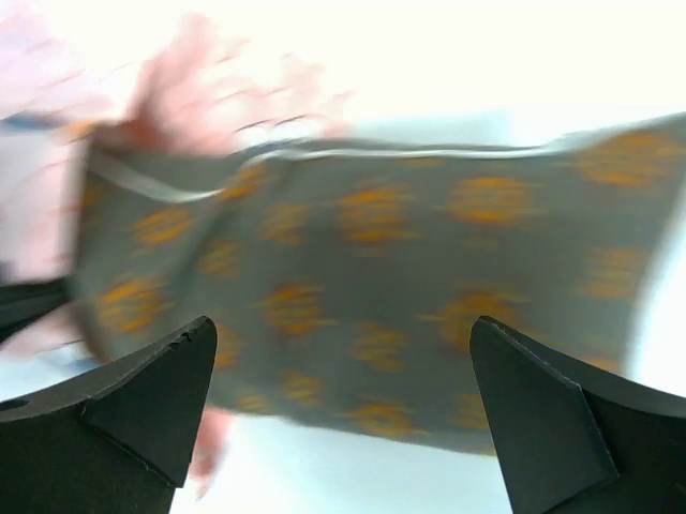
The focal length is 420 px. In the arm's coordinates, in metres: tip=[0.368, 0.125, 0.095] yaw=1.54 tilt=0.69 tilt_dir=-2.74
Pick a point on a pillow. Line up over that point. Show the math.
Pillow: pixel (354, 268)
Going straight down, the gripper lands at: (386, 280)
Gap right in the image: about -0.016 m
Gap up in the image: about 0.005 m
Image right, in the arm's axes = (cos(yaw), sin(yaw)) = (cos(1.54), sin(1.54)) = (0.031, 1.000)
Image up, in the arm's axes = (-sin(yaw), cos(yaw)) = (-1.000, 0.031)
Move = gap right * image right + gap up * image up = -0.016 * (0.031, 1.000) + 0.005 * (-1.000, 0.031) = (-0.005, -0.016) m
New position = tip + move = (0.368, 0.125) + (-0.005, -0.016) = (0.363, 0.109) m
Length of the move = sqrt((-0.005)^2 + (-0.016)^2) = 0.017 m
Already lined up (within 0.02 m)? 0.017 < 0.02, so yes
